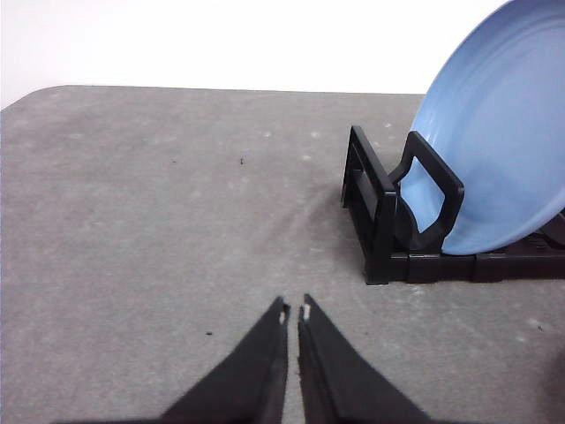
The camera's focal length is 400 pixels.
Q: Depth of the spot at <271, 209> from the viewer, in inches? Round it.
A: Approximately 15 in.
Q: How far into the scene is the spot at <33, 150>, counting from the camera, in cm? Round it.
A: It's 47 cm away.
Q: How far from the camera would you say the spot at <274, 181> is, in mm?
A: The spot at <274, 181> sits about 432 mm away.
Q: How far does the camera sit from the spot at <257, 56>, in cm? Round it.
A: Around 68 cm.
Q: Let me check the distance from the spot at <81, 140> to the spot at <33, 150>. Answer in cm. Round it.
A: Somewhere around 5 cm.
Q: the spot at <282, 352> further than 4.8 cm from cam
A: yes
